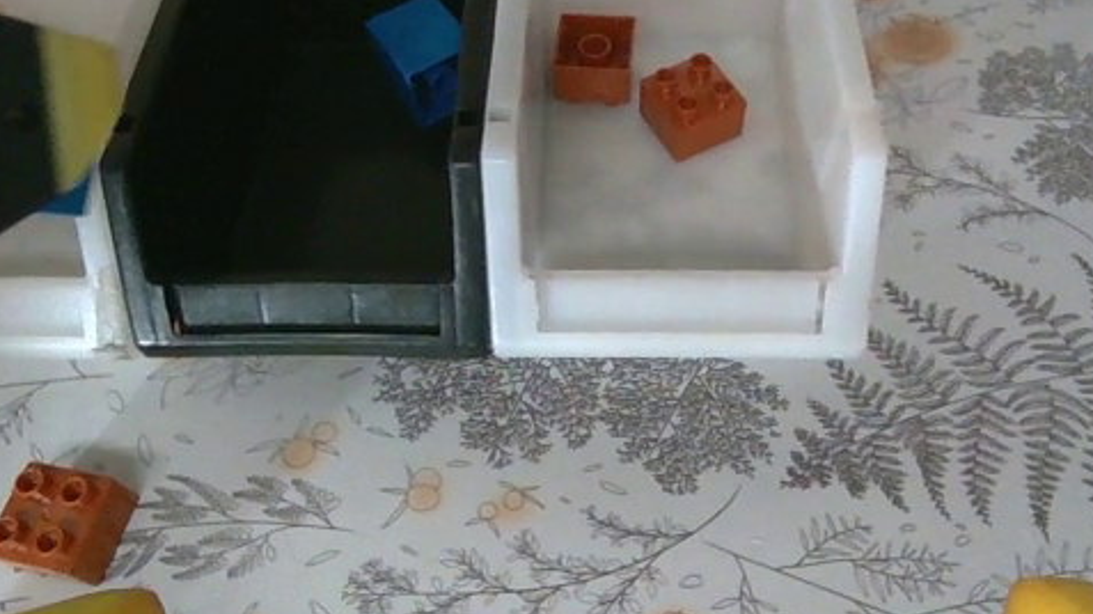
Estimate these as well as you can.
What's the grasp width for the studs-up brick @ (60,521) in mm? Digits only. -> 36
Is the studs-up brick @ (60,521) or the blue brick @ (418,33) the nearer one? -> studs-up brick
